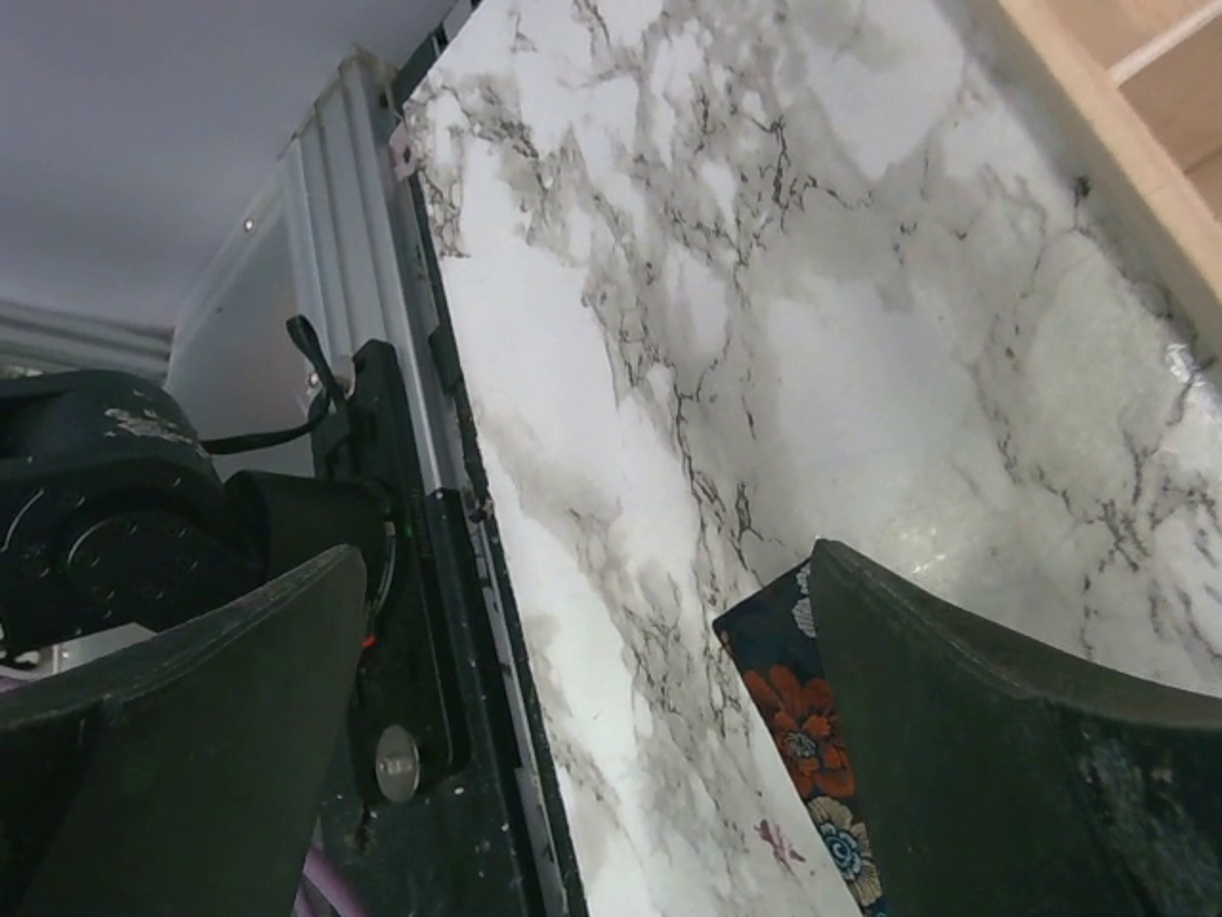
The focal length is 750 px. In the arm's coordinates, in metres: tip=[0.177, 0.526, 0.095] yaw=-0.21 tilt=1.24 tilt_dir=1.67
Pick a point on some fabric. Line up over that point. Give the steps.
Fabric: pixel (766, 631)
Spot straight below the gripper: (777, 585)
Error right in the image ~ 0.007 m
Error up in the image ~ -0.013 m
Image right, in the arm's axes = (cos(yaw), sin(yaw)) = (cos(-0.21), sin(-0.21)) = (0.978, -0.208)
Image up, in the arm's axes = (-sin(yaw), cos(yaw)) = (0.208, 0.978)
Move = error right * image right + error up * image up = 0.007 * (0.978, -0.208) + (-0.013) * (0.208, 0.978) = (0.004, -0.014) m
Target = tip + move = (0.177, 0.526) + (0.004, -0.014) = (0.181, 0.512) m
Length of the move = sqrt(0.004**2 + (-0.014)**2) = 0.015 m
Lined up already (within 0.02 m)? 0.015 < 0.02, so yes
